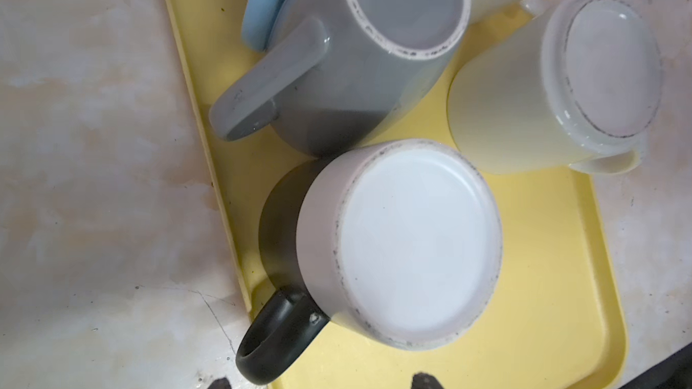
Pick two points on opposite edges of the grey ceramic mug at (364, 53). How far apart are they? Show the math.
Actual size ≈ 6.7 cm
Edge pixels: (285, 0), (425, 94)
Size in pixels = sqrt((425 - 285)^2 + (94 - 0)^2) = 169 px
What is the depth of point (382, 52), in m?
0.118
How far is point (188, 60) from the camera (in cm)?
19.5
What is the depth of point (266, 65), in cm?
13.8
